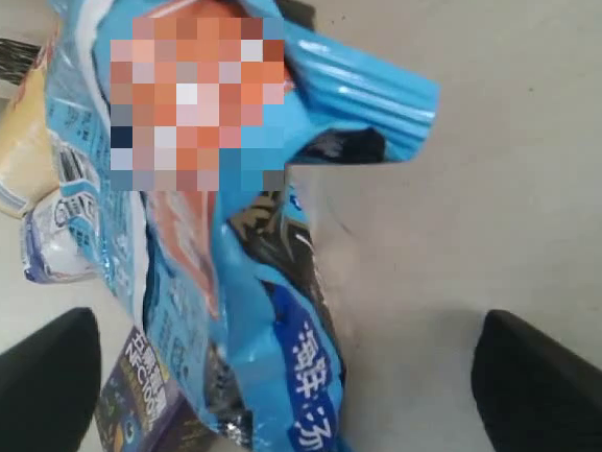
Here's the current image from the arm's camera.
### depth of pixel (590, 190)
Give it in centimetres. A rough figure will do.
Around 12 centimetres.

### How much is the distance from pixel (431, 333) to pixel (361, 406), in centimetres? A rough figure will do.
roughly 4 centimetres

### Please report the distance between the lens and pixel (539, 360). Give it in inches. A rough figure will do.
Roughly 4 inches.

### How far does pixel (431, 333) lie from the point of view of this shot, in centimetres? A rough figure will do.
Around 14 centimetres.

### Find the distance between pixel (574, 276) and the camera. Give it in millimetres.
117 millimetres, roughly.

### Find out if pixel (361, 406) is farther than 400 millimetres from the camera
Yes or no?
no

